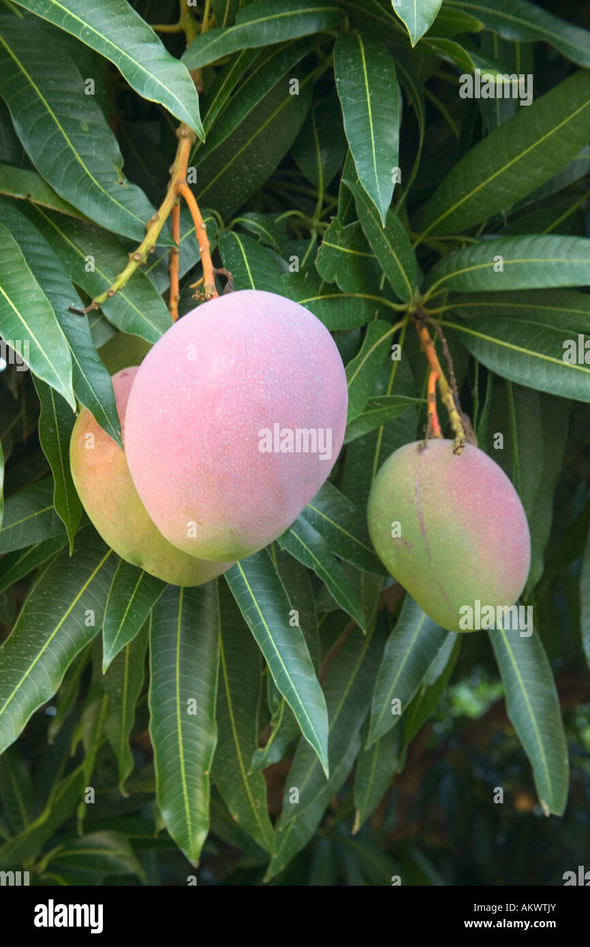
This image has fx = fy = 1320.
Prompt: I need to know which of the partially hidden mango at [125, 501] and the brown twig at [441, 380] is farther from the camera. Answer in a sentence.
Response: The more distant is the brown twig.

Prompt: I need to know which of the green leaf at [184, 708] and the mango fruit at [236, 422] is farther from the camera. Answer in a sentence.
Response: The more distant is the green leaf.

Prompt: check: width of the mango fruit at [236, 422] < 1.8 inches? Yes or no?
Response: No.

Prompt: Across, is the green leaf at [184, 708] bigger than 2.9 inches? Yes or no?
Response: No.

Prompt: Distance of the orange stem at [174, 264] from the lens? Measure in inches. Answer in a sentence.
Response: It's about 22.9 inches away.

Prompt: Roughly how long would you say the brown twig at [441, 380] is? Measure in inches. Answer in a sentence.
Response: It measures roughly 2.8 inches.

